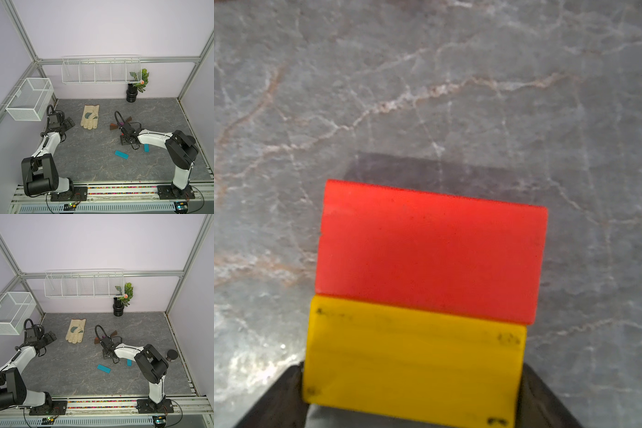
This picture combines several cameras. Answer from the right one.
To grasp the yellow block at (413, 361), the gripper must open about 28 mm.
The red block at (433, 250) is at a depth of 80 mm.
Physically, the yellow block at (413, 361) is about 57 mm in length.
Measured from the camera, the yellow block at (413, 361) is 82 mm away.
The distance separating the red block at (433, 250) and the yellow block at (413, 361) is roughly 28 mm.
